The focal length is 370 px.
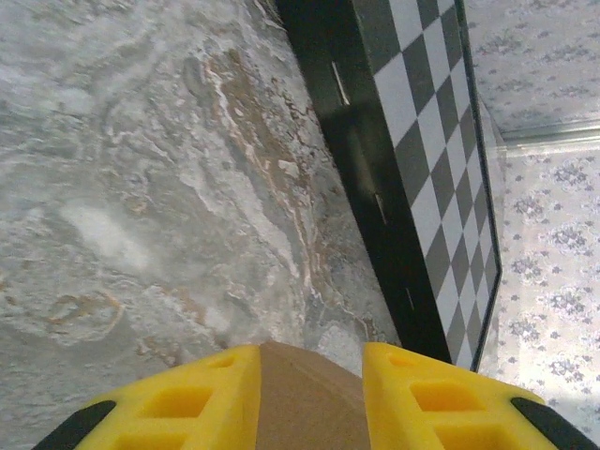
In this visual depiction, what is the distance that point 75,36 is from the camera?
0.370 feet

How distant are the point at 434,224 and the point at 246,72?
159mm

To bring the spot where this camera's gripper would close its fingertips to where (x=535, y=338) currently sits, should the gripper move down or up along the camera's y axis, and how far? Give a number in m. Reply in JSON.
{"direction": "down", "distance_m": 0.171}

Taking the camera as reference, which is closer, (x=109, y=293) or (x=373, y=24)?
(x=109, y=293)

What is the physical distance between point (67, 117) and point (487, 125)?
56.3cm

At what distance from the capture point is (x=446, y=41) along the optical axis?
0.266 meters

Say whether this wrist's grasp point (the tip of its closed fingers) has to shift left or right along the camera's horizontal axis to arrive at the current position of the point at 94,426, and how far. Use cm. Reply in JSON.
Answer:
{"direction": "left", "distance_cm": 3.5}

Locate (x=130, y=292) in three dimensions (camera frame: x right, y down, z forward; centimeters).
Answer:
(-6.1, 2.4, 12.8)

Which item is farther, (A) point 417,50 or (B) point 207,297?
(A) point 417,50

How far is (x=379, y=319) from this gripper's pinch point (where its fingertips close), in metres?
0.195

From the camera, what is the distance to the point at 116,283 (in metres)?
0.124

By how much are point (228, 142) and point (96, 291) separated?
79 mm

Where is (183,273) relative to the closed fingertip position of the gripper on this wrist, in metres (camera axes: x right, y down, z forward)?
(-0.049, -0.016, 0.051)

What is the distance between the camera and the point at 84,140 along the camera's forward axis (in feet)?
0.379

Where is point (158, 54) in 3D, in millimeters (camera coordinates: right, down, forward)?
(-54, -63, 135)

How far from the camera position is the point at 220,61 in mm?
157

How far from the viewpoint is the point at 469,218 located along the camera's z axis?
32.1 centimetres

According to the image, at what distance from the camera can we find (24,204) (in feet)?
0.339

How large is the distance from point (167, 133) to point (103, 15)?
0.136 ft

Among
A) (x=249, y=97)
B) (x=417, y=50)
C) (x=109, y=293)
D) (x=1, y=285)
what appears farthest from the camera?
(x=417, y=50)

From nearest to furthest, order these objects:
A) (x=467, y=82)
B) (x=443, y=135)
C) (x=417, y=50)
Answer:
(x=417, y=50), (x=443, y=135), (x=467, y=82)

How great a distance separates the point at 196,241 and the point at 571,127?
74.6 centimetres

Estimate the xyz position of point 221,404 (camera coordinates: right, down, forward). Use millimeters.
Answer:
(-14, 31, 63)

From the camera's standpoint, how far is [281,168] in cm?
18.9

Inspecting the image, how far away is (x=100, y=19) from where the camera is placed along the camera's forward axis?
0.118 meters

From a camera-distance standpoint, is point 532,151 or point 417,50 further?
point 532,151

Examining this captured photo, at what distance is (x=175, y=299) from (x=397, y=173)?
13.4cm
